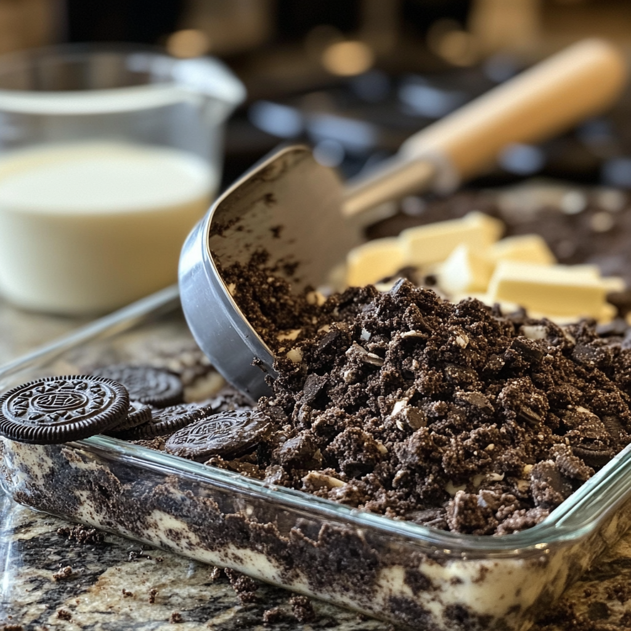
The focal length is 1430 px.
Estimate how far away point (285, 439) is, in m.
0.500
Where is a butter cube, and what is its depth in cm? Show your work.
Pixel: (548, 288)
Opposite edges: (492, 278), (604, 297)
Size in the image = √((604 - 492)² + (297 - 278)²) = 114 px
Physical size ≈ 5.1 cm
Distance from the camera = focal length × physical size / size in the image = 1430 × 5.1 / 114 = 64.0 cm
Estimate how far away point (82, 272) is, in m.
0.699
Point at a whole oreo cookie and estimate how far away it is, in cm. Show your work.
Pixel: (219, 435)
Opposite edges: (164, 448), (268, 423)
Size in the image = √((268 - 164)² + (448 - 423)²) = 107 px
Physical size ≈ 3.7 cm
Distance from the camera = focal length × physical size / size in the image = 1430 × 3.7 / 107 = 49.4 cm
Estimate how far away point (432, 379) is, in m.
0.499
